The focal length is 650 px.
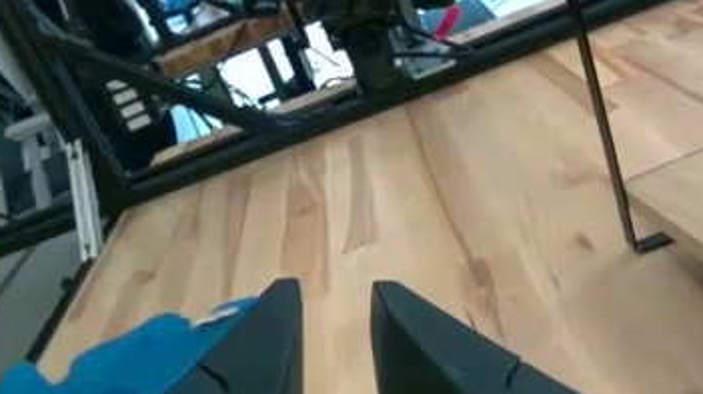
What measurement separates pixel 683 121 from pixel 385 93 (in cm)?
33.9

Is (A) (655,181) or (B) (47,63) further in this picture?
(B) (47,63)

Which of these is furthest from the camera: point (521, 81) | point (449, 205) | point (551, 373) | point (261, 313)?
point (521, 81)

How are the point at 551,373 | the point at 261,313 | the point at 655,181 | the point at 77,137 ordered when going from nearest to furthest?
1. the point at 261,313
2. the point at 551,373
3. the point at 655,181
4. the point at 77,137

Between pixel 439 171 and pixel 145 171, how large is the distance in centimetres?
43.3

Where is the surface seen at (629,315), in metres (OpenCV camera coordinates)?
(0.149, 0.064, 0.366)

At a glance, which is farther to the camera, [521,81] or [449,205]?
[521,81]

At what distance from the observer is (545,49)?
0.752 metres

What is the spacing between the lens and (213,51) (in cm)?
179.1

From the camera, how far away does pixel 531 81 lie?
2.255ft

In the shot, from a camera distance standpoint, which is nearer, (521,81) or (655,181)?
(655,181)

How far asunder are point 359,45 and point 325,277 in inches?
12.99

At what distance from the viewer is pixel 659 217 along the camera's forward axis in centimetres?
35.9

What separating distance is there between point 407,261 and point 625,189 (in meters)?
0.160

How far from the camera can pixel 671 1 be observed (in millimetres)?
732

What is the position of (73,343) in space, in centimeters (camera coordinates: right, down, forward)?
(-24.8, 13.0, 55.9)

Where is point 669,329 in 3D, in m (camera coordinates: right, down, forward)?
(0.162, 0.068, 0.349)

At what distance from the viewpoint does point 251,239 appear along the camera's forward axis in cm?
61.1

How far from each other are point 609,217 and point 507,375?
400 mm

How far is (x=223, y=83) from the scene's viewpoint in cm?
183.0

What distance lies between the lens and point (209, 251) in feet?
2.041

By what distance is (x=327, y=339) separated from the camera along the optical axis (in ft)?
1.445

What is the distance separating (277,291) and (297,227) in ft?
1.646
